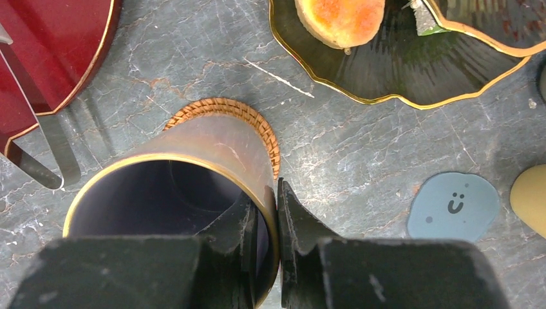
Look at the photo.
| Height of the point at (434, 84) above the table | 2.7 cm |
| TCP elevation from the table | 10.3 cm |
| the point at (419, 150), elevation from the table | 0.0 cm |
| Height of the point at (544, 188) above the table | 3.3 cm |
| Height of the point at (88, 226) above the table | 13.6 cm |
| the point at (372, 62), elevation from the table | 1.9 cm |
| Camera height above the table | 24.7 cm |
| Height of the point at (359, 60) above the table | 2.1 cm |
